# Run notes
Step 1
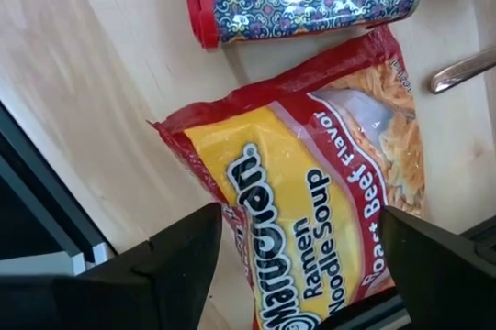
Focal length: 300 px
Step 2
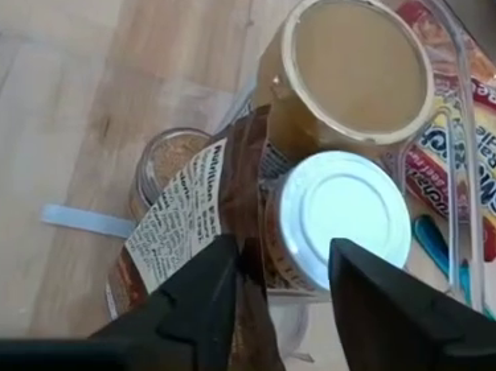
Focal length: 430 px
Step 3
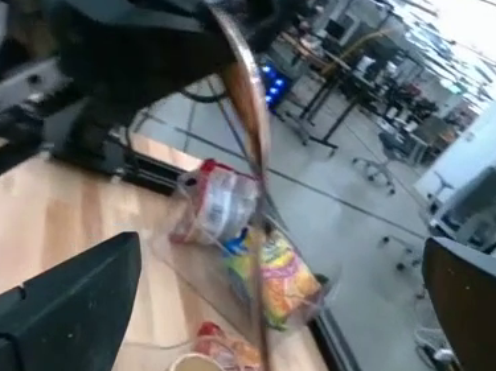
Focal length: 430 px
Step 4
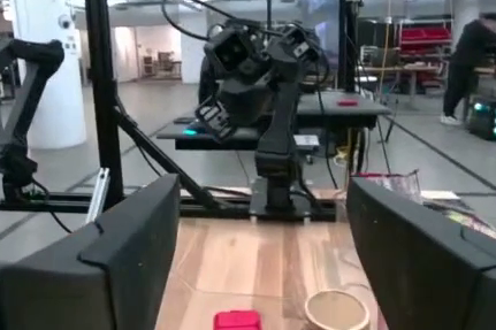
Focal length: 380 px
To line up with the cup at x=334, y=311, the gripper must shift right.
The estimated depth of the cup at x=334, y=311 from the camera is 342 mm.
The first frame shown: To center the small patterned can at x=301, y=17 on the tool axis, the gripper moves 1 mm left and 68 mm up.
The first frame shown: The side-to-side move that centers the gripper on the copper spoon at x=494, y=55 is 116 mm right.
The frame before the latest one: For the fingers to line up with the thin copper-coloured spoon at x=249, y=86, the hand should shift 9 mm left.
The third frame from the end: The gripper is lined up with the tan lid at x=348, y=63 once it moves 24 mm right and 42 mm up.
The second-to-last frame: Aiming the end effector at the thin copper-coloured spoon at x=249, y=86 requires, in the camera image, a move up.
